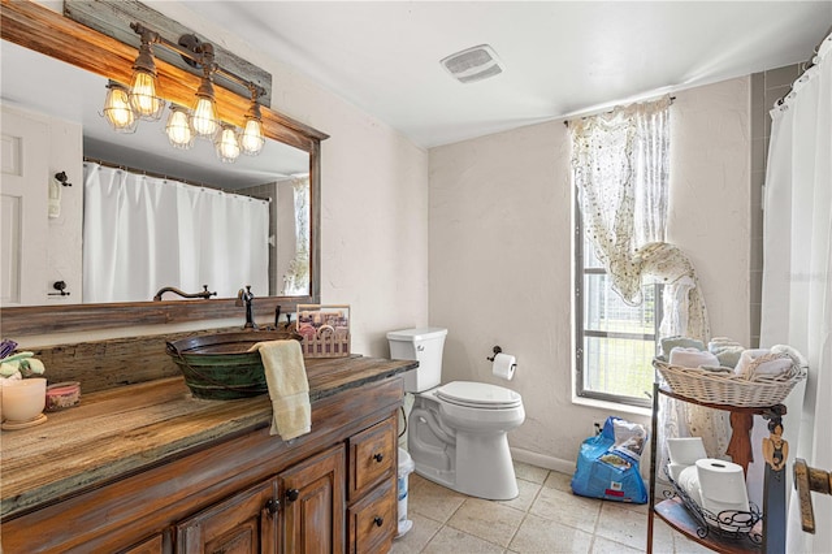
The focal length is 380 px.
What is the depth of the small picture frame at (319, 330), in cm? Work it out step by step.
Endpoints: (296, 329), (350, 329)
Actual size ≈ 24.9 cm
Size in pixels = 350 - 296 = 54 px
Depth = focal length * actual size / size in pixels = 380 * 24.9 / 54 = 175.2 cm
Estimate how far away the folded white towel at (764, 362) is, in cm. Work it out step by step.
Endpoints: (735, 365), (795, 363)
Actual size ≈ 19.5 cm
Size in pixels = sqrt((795 - 735)^2 + (365 - 363)^2) = 60 px
Depth = focal length * actual size / size in pixels = 380 * 19.5 / 60 = 123.5 cm
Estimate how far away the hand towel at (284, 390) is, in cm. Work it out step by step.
Endpoints: (273, 340), (298, 437)
Actual size ≈ 28.1 cm
Size in pixels = sqrt((298 - 273)^2 + (437 - 340)^2) = 100 px
Depth = focal length * actual size / size in pixels = 380 * 28.1 / 100 = 106.8 cm
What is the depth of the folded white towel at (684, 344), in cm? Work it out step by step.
Endpoints: (661, 351), (703, 342)
Actual size ≈ 18.1 cm
Size in pixels = sqrt((703 - 661)^2 + (351 - 342)^2) = 43 px
Depth = focal length * actual size / size in pixels = 380 * 18.1 / 43 = 160.0 cm
